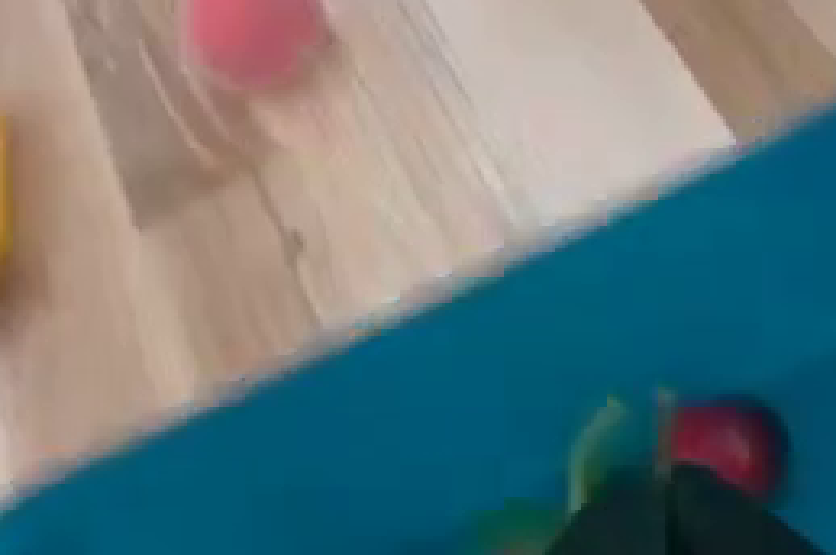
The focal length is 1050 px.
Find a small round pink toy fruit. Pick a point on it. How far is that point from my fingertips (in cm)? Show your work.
Where the fingertips would meet: at (660, 501), depth ~ 10.9 cm
Small round pink toy fruit: at (250, 4), depth ~ 24.3 cm
Forward = object depth - fingertip depth = 24.3 - 10.9 = 13.4 cm
Right of the fingertips ~ -8.2 cm
Down from the fingertips ~ -9.3 cm
Total distance = sqrt(forward**2 + right**2 + down**2) = sqrt(13.4**2 + (-8.2)**2 + (-9.3)**2) = 18.3 cm
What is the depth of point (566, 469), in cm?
20.2
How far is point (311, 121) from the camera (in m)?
0.254
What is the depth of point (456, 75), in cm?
24.9
